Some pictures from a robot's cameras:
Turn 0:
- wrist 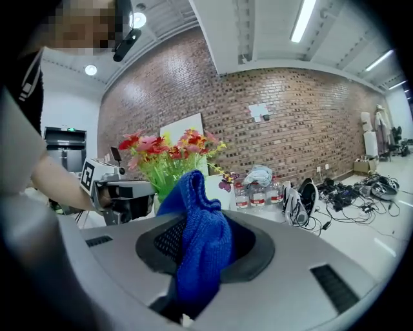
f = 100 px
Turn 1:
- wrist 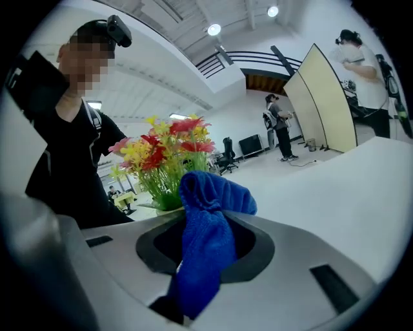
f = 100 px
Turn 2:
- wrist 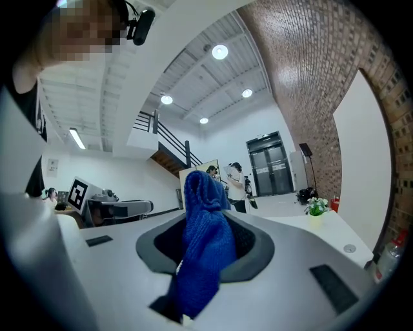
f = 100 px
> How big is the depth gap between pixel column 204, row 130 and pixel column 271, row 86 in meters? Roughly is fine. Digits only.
3.8
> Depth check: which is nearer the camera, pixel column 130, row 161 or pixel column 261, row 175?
pixel column 130, row 161
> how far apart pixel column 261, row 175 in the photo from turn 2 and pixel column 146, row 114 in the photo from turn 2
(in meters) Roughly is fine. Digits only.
6.2
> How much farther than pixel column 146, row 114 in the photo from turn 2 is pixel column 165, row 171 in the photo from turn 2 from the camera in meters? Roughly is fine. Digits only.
1.5
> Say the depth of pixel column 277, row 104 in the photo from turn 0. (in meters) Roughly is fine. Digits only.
1.3
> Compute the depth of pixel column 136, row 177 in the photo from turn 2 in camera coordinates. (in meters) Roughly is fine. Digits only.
3.5
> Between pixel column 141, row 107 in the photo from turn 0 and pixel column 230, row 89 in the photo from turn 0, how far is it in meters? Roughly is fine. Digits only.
2.2
